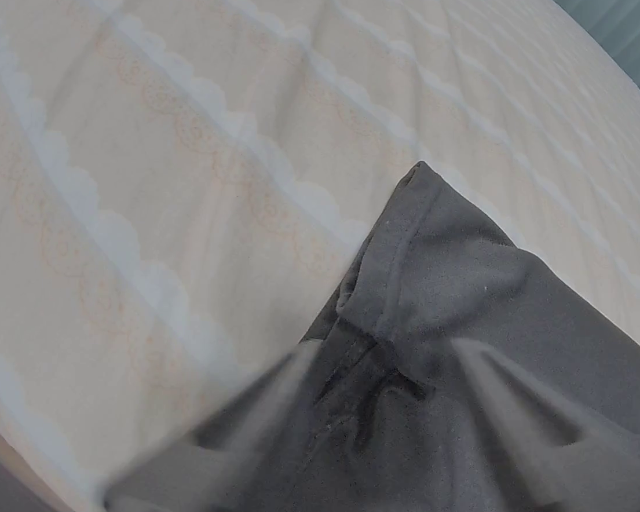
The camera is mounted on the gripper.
Report the depth difference of the spot at pixel <468, 14> with respect to the spot at pixel <366, 164>. Report lengths in cm. Tell me briefly. Answer: Roughly 11.4 centimeters farther from the camera.
What is the distance between the camera and the spot at pixel <428, 233>? Report lengths in cm. Tell me briefly. Answer: Roughly 13.4 centimeters from the viewpoint.
Need to know the nearer one: the spot at pixel <548, 40> or the spot at pixel <476, 187>. Tell me briefly. Answer: The spot at pixel <476, 187>, I think.
What's the as-the-crow-flies distance from the spot at pixel <587, 247> to the spot at pixel <366, 164>? Report lengths in cm. Tell me briefly. Answer: Just about 20.1 centimeters.
Find the distance between the spot at pixel <587, 247> and the camera. Report lengths in cm. Tell me briefly. Answer: Around 18.7 centimeters.
